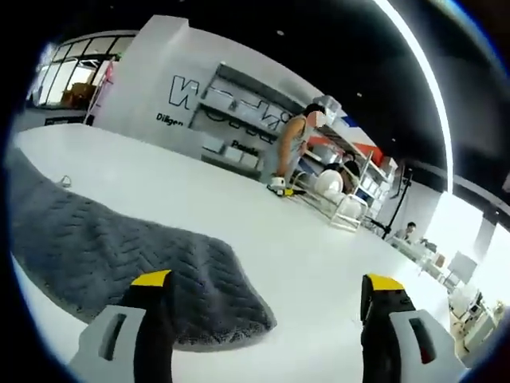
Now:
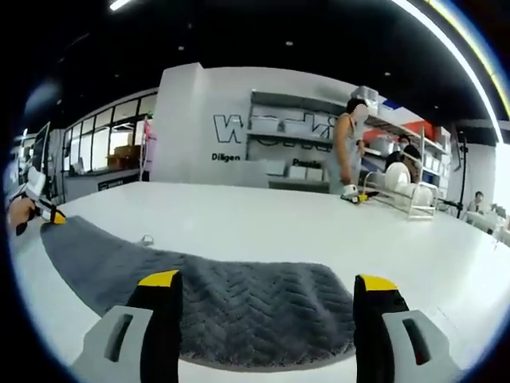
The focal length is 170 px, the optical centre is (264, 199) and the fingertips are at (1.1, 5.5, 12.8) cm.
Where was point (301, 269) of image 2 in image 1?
[197, 240]
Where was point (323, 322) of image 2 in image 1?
[209, 301]
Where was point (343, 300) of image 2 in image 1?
[236, 282]
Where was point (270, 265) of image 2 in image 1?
[169, 229]
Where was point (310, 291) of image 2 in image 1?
[202, 265]
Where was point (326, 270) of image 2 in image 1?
[224, 247]
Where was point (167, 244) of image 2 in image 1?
[84, 190]
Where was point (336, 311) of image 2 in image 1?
[227, 292]
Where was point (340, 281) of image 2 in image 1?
[238, 261]
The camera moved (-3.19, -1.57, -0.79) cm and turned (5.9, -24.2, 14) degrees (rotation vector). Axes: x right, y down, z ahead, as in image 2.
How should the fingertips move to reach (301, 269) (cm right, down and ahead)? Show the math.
Same point in image 1: (197, 240)
Lens distortion: too large to triangulate
Depth ~ 23.8 cm
Right of the camera ~ 5.7 cm
Down from the camera ~ 10.7 cm
From the fingertips = (right, down, depth) - fingertips = (5.7, 10.7, 23.8) - (1.1, 5.5, 12.8) = (4.6, 5.2, 11.0) cm
Between the fingers? no
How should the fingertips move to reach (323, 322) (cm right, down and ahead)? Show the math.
Same point in image 1: (209, 301)
Lens distortion: too large to triangulate
Depth ~ 13.9 cm
Right of the camera ~ 6.4 cm
Down from the camera ~ 13.3 cm
From the fingertips = (right, down, depth) - fingertips = (6.4, 13.3, 13.9) - (1.1, 5.5, 12.8) = (5.3, 7.8, 1.1) cm
Between the fingers? no
